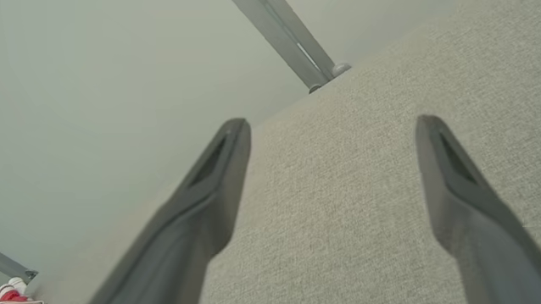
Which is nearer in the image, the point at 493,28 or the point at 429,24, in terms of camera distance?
the point at 493,28

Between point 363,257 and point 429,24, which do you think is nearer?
point 363,257

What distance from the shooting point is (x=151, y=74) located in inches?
32.67

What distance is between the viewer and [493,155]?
0.799 feet

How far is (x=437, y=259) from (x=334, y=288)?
67 mm

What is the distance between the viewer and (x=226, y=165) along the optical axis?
9.4 centimetres

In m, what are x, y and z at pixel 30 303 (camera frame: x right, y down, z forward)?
(-0.289, 0.182, 0.565)

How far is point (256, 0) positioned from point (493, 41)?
49.2cm

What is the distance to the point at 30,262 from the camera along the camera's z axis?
1.230 m

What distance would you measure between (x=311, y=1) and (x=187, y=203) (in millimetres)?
699

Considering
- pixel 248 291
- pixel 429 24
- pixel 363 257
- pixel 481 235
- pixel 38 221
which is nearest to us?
pixel 481 235

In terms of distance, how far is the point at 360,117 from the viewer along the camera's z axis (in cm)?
36.8

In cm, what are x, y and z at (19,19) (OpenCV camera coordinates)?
(-45.1, -23.9, 77.6)

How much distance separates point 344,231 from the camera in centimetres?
28.8

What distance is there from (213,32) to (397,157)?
0.555 metres

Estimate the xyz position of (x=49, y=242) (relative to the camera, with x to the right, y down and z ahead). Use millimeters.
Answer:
(-560, 228, 1171)

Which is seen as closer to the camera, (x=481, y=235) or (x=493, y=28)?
(x=481, y=235)

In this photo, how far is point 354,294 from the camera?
252 mm

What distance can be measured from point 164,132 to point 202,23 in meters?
0.269

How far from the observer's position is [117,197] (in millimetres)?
1049

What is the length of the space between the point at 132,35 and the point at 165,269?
780 millimetres

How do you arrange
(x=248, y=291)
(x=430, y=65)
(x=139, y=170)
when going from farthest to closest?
1. (x=139, y=170)
2. (x=430, y=65)
3. (x=248, y=291)

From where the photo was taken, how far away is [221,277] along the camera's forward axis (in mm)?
347
